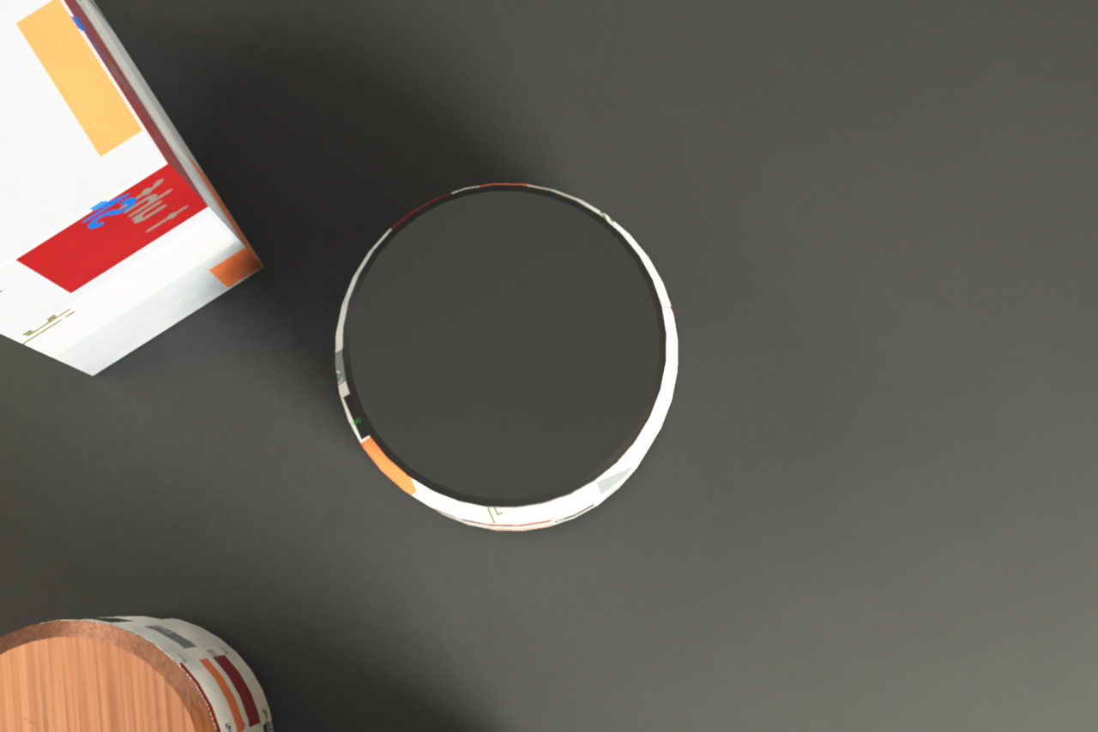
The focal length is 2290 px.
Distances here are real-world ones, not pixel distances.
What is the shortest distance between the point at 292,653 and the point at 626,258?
168 millimetres

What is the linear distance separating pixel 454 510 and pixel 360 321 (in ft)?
0.181

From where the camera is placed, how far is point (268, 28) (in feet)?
2.229

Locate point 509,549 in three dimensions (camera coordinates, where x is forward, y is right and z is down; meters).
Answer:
(0.664, -0.011, 0.053)

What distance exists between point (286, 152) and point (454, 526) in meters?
0.121

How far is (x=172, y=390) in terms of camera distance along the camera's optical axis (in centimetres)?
66.9

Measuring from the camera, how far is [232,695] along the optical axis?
60.0cm

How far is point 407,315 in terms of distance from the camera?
1.888 ft

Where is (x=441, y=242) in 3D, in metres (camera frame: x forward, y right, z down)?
(0.577, -0.027, -0.031)

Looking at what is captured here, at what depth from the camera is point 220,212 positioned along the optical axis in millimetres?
613

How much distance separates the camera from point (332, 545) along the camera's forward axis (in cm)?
66.4

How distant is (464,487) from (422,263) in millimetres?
57

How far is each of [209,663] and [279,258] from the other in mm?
132

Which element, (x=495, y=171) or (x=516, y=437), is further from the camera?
(x=495, y=171)

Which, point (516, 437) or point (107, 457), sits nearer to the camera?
point (516, 437)

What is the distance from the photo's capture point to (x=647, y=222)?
67.3 cm

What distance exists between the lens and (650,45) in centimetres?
67.8

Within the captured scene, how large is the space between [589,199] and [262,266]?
9.8cm

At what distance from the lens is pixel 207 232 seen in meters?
0.590

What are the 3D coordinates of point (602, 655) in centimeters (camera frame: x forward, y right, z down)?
(66.1, 1.5, 8.3)

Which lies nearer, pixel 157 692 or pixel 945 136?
pixel 157 692
